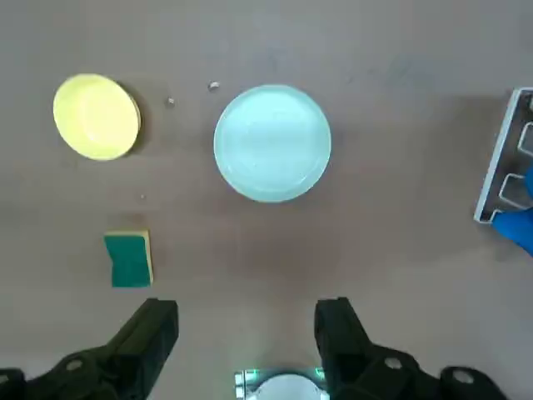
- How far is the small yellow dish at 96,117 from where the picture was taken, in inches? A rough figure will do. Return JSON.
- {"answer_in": 19}
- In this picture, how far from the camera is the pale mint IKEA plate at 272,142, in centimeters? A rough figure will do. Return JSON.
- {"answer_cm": 52}
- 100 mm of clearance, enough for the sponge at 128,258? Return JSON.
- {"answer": true}
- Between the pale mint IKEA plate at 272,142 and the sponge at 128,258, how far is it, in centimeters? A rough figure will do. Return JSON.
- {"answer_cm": 32}
